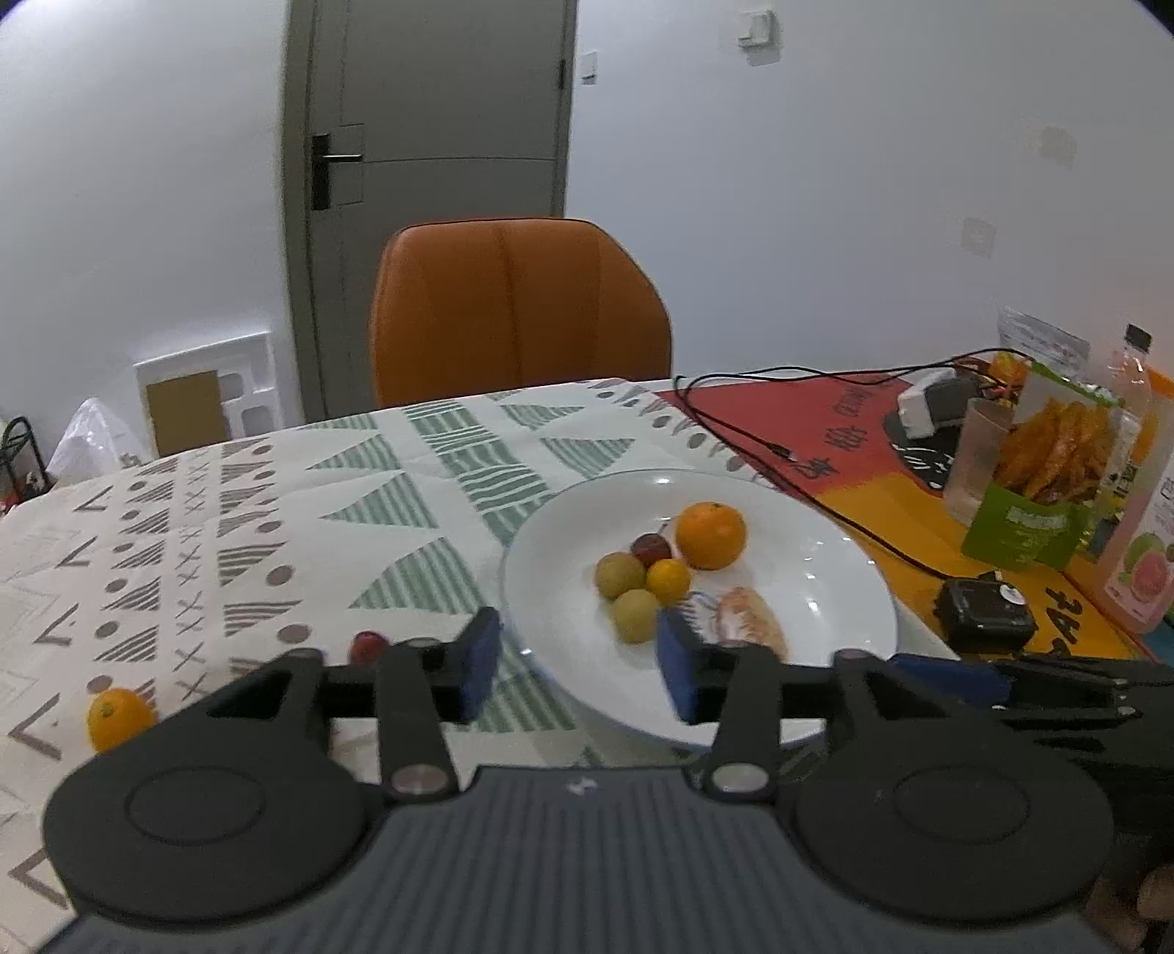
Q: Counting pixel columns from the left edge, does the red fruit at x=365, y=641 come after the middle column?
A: no
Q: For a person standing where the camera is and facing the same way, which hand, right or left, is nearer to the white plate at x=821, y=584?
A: right
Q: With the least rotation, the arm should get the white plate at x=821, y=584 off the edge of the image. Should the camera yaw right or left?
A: left
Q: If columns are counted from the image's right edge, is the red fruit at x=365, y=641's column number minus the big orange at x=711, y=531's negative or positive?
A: positive
